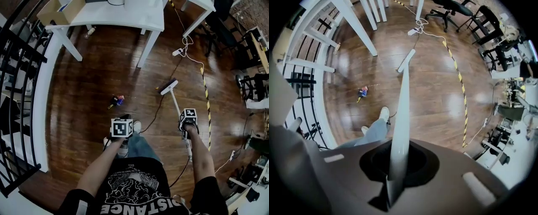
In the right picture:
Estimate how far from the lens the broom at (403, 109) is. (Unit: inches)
4.3 in
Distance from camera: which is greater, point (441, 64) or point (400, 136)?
point (441, 64)
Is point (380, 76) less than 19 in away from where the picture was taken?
nope
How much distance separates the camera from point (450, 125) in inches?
29.7 in
